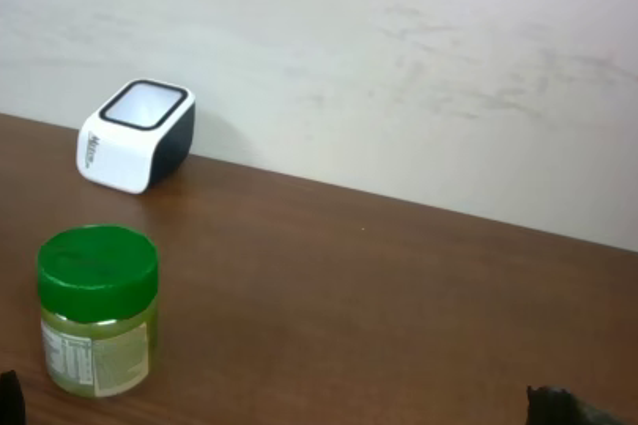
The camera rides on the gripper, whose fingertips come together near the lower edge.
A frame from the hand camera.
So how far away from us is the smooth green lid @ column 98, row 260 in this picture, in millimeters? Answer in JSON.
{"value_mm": 280}
